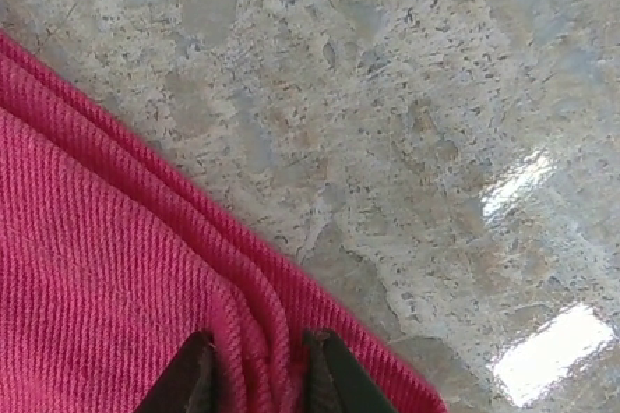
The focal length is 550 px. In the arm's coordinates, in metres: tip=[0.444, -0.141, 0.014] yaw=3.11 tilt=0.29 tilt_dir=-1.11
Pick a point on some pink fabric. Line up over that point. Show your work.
Pink fabric: at (9, 263)
Spot straight below the gripper: (262, 360)
Offset right in the picture ≈ -0.046 m
Offset up in the picture ≈ 0.015 m
Picture right, in the arm's axes = (cos(yaw), sin(yaw)) = (cos(3.11), sin(3.11)) = (-1.000, 0.032)
Picture up, in the arm's axes = (-sin(yaw), cos(yaw)) = (-0.032, -1.000)
Move = offset right × picture right + offset up × picture up = -0.046 × (-1.000, 0.032) + 0.015 × (-0.032, -1.000) = (0.046, -0.016) m
Goal = tip + move = (0.444, -0.141) + (0.046, -0.016) = (0.490, -0.157) m
Length of the move = √(0.046² + (-0.016)²) = 0.049 m
Lined up before the move (within 0.02 m)? 0.049 ≥ 0.02, so no
